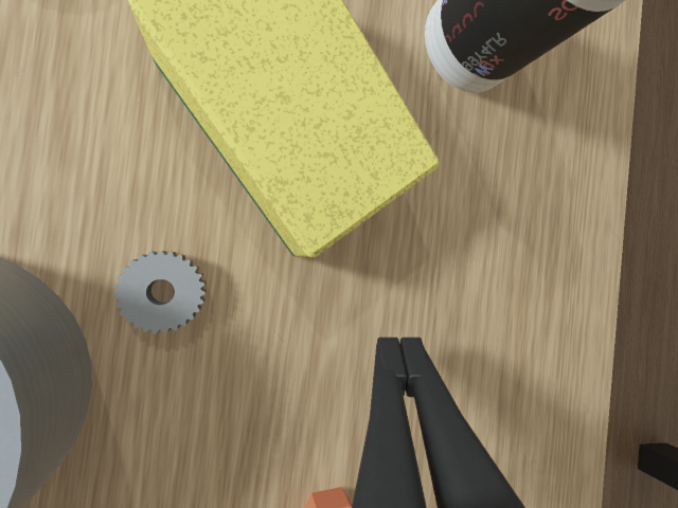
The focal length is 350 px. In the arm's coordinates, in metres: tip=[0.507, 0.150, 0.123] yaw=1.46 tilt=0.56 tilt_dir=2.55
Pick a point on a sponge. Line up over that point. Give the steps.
Sponge: pixel (291, 109)
Going straight down, the gripper lands at: (374, 333)
Gap right in the image: about -0.047 m
Gap up in the image: about 0.091 m
Image right, in the arm's axes = (cos(yaw), sin(yaw)) = (cos(1.46), sin(1.46)) = (0.111, 0.994)
Image up, in the arm's axes = (-sin(yaw), cos(yaw)) = (-0.994, 0.111)
Move = gap right * image right + gap up * image up = -0.047 * (0.111, 0.994) + 0.091 * (-0.994, 0.111) = (-0.096, -0.037) m
Goal = tip + move = (0.507, 0.150) + (-0.096, -0.037) = (0.411, 0.113) m
Length of the move = sqrt((-0.096)^2 + (-0.037)^2) = 0.103 m
Lined up to begin with (within 0.02 m)? 0.103 >= 0.02, so no
